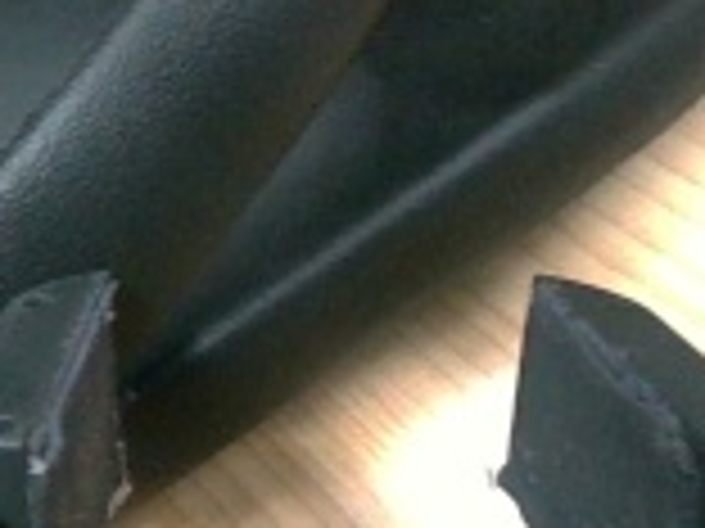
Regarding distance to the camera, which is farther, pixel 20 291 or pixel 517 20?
pixel 517 20

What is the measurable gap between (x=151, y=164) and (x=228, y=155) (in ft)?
0.037

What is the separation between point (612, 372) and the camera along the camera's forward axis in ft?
0.273

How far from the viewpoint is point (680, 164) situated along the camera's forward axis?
16.4 centimetres

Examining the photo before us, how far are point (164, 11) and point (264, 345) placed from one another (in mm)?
46

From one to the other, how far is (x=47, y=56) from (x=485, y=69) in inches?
3.08

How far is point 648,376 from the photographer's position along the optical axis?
0.081 meters

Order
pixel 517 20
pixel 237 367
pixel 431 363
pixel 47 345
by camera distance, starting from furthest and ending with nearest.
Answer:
pixel 517 20
pixel 431 363
pixel 237 367
pixel 47 345

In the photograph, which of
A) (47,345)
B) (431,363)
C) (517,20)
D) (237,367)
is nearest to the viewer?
(47,345)

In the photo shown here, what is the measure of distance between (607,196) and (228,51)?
3.40 inches

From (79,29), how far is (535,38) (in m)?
0.081

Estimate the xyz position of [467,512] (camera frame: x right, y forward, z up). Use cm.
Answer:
(1.5, 13.4, -3.3)

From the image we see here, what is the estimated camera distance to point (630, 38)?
0.135m

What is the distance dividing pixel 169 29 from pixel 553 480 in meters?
0.055

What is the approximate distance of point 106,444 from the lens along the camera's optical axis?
0.090 meters

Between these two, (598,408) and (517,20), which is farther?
(517,20)

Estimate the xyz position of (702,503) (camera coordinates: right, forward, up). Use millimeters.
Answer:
(24, 72, -17)

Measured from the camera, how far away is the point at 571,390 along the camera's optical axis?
9.0 centimetres

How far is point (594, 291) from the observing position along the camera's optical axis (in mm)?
97

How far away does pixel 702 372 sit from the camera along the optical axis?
82mm

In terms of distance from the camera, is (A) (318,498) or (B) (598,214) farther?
(B) (598,214)

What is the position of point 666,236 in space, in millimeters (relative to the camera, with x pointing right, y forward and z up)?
(47, 156, 4)

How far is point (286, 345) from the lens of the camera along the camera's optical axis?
0.123m
